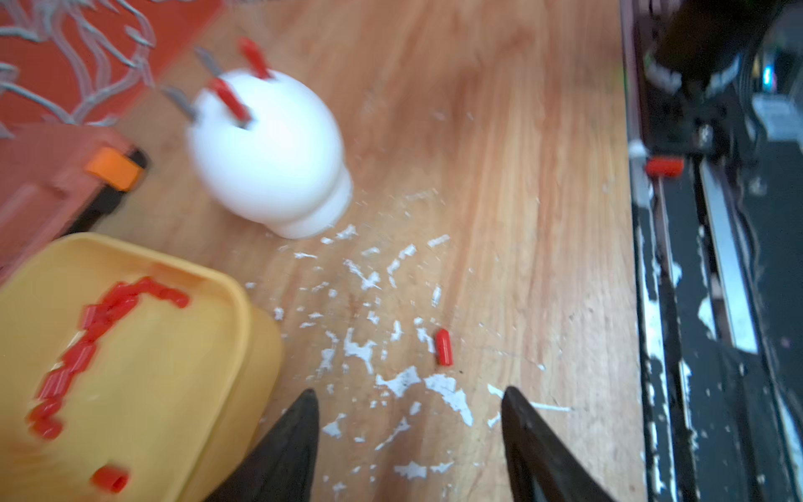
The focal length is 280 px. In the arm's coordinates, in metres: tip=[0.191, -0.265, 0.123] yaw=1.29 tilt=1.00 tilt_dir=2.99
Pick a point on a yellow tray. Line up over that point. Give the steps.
Yellow tray: at (165, 401)
Going straight down, the gripper lands at: (441, 408)
Gap right in the picture: about -0.224 m
Gap up in the picture: about 0.006 m
Picture right, in the arm's axes = (cos(yaw), sin(yaw)) = (cos(1.29), sin(1.29)) = (0.277, 0.961)
Picture up, in the arm's axes = (-sin(yaw), cos(yaw)) = (-0.961, 0.277)
Move = gap right * picture right + gap up * picture up = -0.224 * (0.277, 0.961) + 0.006 * (-0.961, 0.277) = (-0.068, -0.214) m
New position = tip + move = (0.191, -0.265) + (-0.068, -0.214) = (0.123, -0.479) m
Length of the move = sqrt((-0.068)^2 + (-0.214)^2) = 0.225 m
Lined up before moving (within 0.02 m)? 0.225 >= 0.02, so no
